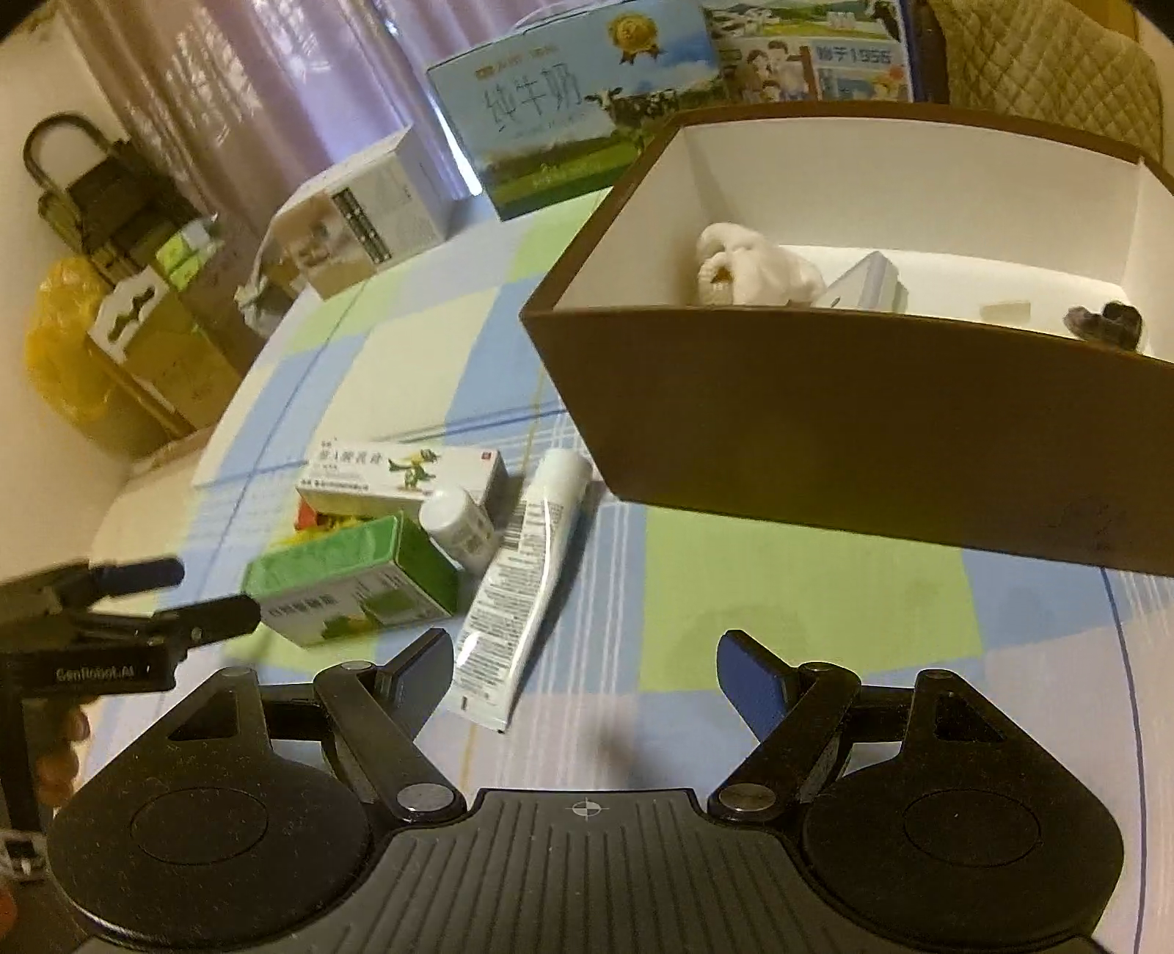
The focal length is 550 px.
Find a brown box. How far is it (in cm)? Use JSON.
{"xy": [943, 428], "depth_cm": 15.5}
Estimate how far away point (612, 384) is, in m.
0.206
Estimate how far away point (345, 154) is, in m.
1.279
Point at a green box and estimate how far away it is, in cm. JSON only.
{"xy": [368, 577], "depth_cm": 24.4}
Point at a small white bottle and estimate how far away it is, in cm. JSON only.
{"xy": [454, 521], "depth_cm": 25.2}
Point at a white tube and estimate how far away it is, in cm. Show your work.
Location: (507, 610)
Opposite edges: (469, 718), (563, 449)
Size in the image = sqrt((563 - 469)^2 + (718 - 449)^2) = 285 px
True size ≈ 14.1 cm
Depth = focal length * true size / size in the image = 550 * 14.1 / 285 = 27.2 cm
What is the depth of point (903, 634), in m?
0.194
